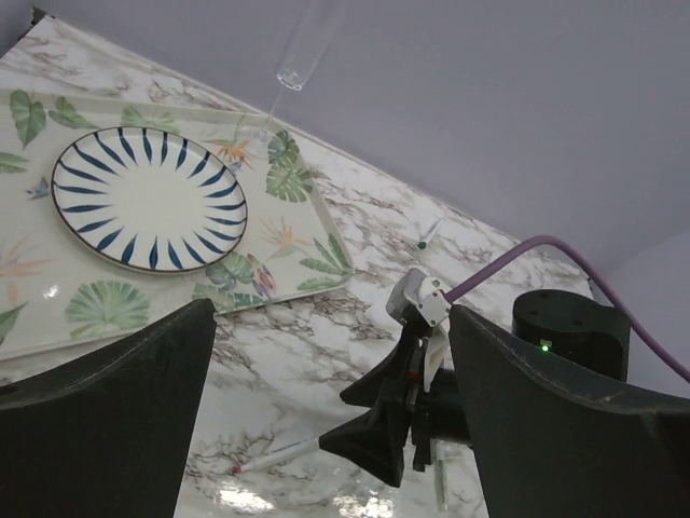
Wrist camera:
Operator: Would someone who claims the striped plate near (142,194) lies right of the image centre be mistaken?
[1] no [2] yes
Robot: 2
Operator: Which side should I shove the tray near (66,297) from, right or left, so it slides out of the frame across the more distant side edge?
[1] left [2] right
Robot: 1
